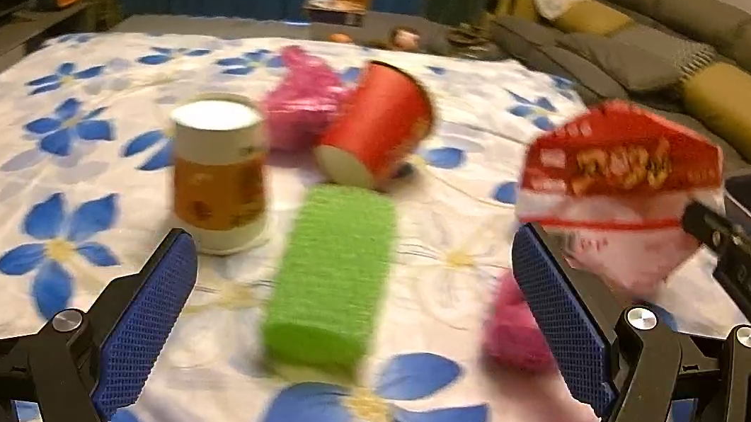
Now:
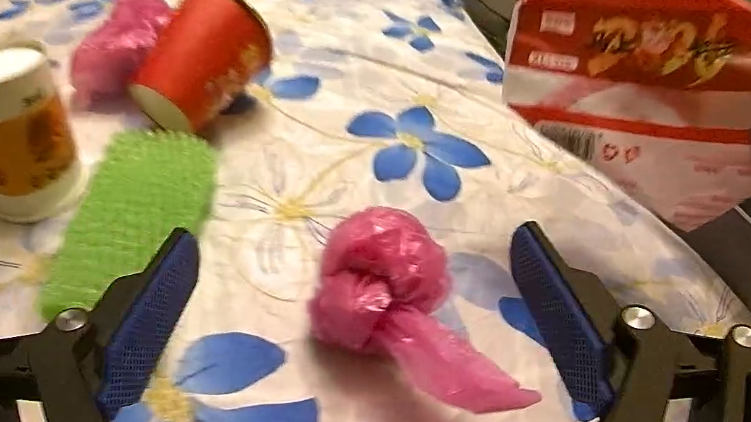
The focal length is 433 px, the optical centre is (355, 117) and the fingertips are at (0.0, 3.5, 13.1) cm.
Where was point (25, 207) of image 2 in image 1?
[221, 241]
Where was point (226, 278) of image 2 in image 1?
[410, 310]
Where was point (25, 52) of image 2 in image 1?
[235, 106]
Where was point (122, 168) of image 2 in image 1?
[323, 215]
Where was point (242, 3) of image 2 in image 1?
[417, 86]
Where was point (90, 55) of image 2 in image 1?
[268, 113]
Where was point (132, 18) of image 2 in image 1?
[310, 85]
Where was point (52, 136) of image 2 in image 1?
[257, 182]
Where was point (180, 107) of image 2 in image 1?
[368, 169]
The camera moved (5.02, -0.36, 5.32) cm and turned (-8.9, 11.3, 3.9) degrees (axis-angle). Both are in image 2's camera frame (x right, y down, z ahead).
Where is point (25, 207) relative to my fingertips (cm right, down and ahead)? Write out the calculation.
Match in image 1: (221, 241)
Lens distortion: too large to triangulate
Depth ≈ 16.9 cm
Right of the camera ≈ -16.9 cm
Down from the camera ≈ 4.6 cm
From the fingertips = (right, down, depth) − fingertips = (-16.9, 4.6, 16.9) − (0.0, 3.5, 13.1) = (-16.9, 1.1, 3.8) cm
Between the fingers? no
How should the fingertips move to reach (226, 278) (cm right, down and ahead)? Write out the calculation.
Match in image 1: (410, 310)
Lens distortion: too large to triangulate
Depth ≈ 18.0 cm
Right of the camera ≈ -5.9 cm
Down from the camera ≈ 7.3 cm
From the fingertips = (right, down, depth) − fingertips = (-5.9, 7.3, 18.0) − (0.0, 3.5, 13.1) = (-5.9, 3.8, 4.9) cm
Between the fingers? no
